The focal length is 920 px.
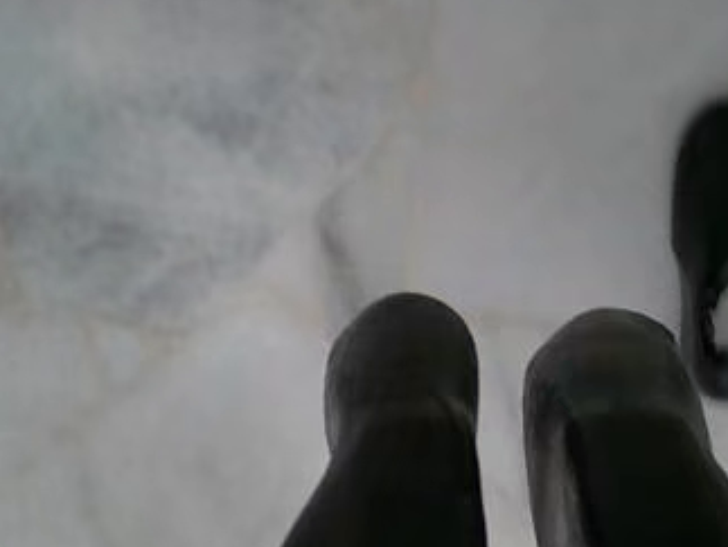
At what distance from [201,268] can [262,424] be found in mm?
119

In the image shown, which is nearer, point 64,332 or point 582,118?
point 582,118

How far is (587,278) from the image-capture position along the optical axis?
1.969 ft

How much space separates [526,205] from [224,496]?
1.000 feet

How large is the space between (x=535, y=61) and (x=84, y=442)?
16.52 inches

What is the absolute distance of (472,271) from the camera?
0.612 m

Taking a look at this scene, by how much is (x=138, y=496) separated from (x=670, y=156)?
1.475 ft

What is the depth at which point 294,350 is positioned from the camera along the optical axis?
2.109ft

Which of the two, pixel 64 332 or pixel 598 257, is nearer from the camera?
pixel 598 257

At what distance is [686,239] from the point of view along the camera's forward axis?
557 millimetres

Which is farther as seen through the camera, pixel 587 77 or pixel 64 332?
pixel 64 332

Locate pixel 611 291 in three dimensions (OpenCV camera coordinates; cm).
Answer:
(16.5, 1.2, 59.9)

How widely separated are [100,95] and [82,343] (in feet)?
0.572

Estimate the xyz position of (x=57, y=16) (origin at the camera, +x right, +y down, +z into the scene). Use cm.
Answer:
(-19.8, -16.7, 62.3)

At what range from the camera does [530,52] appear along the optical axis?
1.892ft

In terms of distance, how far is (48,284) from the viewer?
66.2 cm

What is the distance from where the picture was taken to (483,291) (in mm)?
614

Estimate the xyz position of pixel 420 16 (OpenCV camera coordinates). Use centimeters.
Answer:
(3.6, -16.1, 58.3)

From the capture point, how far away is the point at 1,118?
64.3 cm

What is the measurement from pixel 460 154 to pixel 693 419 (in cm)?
52.6

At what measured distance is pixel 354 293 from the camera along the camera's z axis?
0.627 metres
